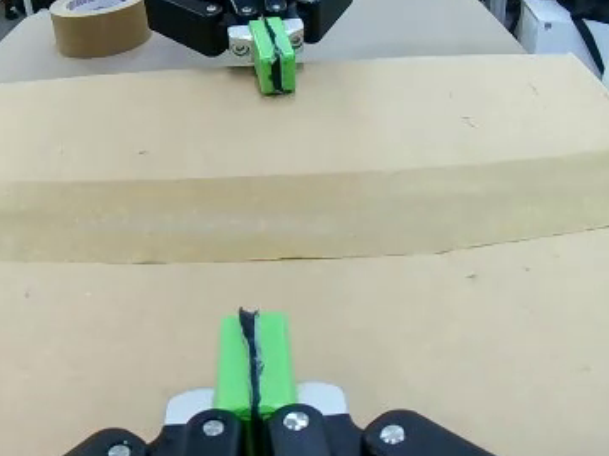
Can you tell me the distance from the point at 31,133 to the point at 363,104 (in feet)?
0.521

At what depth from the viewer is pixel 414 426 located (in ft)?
0.347

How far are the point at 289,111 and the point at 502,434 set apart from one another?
0.605 feet

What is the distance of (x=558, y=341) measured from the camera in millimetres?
160

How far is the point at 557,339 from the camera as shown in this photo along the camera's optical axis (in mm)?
161

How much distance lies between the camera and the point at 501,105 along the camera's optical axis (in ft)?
0.929

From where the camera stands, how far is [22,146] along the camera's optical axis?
252mm

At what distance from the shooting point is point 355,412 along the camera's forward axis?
145 millimetres

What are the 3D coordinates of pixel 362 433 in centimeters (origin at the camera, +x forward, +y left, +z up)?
(10.8, -1.1, -3.7)

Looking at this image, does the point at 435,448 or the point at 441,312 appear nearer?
the point at 435,448

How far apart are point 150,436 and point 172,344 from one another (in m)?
0.030

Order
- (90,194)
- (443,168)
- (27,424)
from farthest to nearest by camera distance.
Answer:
(443,168)
(90,194)
(27,424)

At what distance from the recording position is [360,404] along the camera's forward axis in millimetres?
148

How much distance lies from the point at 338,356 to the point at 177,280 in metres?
0.055

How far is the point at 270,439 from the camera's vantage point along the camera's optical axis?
105 mm

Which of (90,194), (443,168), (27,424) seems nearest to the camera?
(27,424)

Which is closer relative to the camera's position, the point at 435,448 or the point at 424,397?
the point at 435,448

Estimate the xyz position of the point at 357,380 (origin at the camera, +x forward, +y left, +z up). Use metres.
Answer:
(0.153, -0.014, -0.039)

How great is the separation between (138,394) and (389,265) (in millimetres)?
83

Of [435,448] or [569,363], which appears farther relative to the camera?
[569,363]

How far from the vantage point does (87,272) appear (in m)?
0.183

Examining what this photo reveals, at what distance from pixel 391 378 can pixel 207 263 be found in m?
0.067

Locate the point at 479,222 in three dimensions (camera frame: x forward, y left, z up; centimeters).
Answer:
(21.6, -6.3, 0.1)
